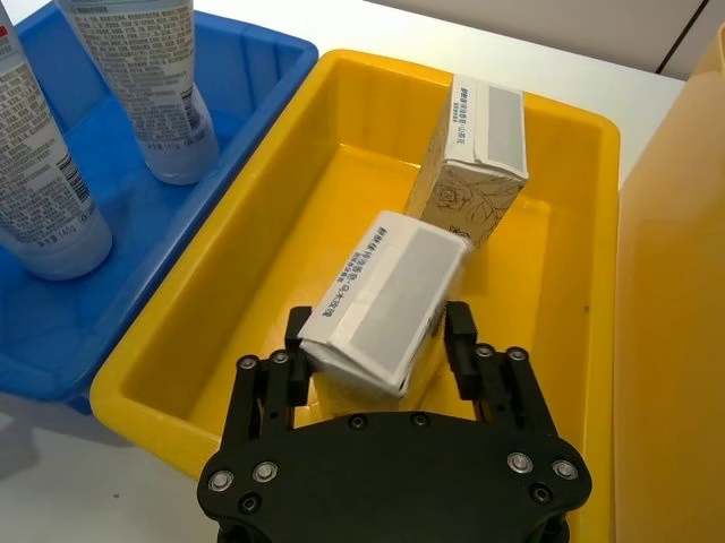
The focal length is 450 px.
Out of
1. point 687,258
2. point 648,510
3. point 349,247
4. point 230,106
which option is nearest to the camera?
point 648,510

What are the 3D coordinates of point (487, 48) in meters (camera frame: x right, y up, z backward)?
(0.111, 0.201, -0.398)

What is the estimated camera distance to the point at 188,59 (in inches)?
8.95

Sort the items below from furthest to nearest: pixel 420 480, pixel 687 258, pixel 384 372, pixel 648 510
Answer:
pixel 687 258
pixel 648 510
pixel 384 372
pixel 420 480

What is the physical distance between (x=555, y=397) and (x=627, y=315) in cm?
6.8

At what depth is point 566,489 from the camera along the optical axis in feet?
0.329

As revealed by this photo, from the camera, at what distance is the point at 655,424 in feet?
0.566

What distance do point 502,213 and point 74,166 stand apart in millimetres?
207

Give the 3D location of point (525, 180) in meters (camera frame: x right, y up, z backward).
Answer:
(0.064, 0.036, -0.178)

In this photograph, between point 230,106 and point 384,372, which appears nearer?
point 384,372

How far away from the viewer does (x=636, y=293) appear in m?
0.225

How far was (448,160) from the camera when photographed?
0.178 metres

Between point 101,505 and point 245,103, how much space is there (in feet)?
0.833

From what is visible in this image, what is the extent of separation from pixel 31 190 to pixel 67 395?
104 mm

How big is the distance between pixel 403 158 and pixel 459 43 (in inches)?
6.59

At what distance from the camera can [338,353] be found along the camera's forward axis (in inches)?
5.49

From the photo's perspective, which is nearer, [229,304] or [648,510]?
[648,510]

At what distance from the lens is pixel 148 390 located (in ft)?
0.576

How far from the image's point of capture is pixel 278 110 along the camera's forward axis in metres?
0.248

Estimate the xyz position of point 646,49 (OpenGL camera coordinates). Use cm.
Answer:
(24.5, 19.3, -38.3)

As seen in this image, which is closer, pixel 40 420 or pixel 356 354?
pixel 356 354

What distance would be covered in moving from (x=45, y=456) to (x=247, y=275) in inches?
4.93

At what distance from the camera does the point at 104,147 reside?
1.005 feet
